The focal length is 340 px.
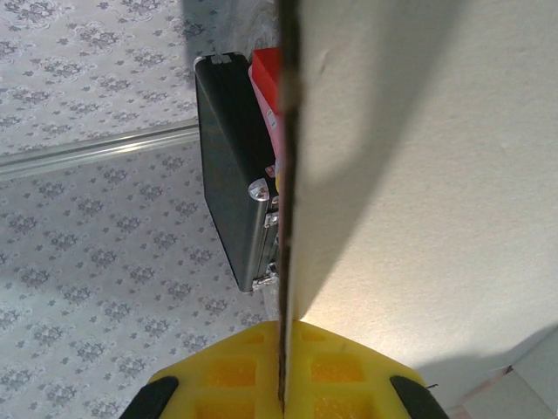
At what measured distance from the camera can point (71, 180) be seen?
744 mm

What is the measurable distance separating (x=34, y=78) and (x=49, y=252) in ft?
1.167

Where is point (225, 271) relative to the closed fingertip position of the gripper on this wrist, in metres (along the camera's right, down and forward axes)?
(-0.126, 0.106, 0.683)

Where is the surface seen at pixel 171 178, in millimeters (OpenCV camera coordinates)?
(-256, -74, 800)

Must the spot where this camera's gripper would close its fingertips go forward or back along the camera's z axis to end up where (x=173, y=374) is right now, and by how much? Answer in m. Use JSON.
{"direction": "back", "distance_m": 0.028}

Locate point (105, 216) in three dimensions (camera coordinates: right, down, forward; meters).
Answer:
(-0.383, 0.013, 0.744)

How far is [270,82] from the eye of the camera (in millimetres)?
296

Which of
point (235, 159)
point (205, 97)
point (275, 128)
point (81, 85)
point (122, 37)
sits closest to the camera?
point (275, 128)

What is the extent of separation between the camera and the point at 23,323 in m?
0.659

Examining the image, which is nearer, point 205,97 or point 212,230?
point 205,97

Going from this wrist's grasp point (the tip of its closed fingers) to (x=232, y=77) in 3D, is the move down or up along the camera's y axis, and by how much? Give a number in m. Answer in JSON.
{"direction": "up", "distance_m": 0.182}

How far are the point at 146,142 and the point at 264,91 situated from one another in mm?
563

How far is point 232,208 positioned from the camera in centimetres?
41.6

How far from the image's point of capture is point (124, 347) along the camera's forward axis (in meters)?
0.691

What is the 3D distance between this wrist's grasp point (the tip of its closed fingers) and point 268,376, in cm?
2.9

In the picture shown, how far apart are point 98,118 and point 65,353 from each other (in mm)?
469

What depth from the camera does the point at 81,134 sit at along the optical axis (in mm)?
714

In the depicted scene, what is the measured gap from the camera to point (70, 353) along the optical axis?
0.666m

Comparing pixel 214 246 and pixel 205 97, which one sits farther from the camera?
pixel 214 246

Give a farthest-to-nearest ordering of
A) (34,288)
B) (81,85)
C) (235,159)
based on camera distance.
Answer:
(34,288), (81,85), (235,159)

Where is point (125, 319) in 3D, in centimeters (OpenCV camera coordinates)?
(-32.1, 22.9, 70.5)

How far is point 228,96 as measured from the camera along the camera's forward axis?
361mm

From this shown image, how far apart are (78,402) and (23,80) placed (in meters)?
0.585

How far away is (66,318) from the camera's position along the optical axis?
679 mm

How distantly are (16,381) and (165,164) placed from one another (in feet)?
1.686

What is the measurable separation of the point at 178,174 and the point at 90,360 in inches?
16.95

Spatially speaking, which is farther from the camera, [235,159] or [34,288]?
[34,288]
